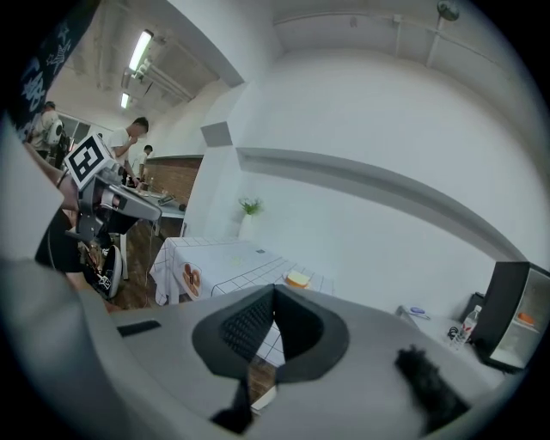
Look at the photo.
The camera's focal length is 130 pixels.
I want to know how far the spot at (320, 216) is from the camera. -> approximately 84.3 centimetres
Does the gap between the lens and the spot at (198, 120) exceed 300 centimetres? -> nope
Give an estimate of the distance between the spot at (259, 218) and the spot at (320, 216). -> approximately 46.8 centimetres
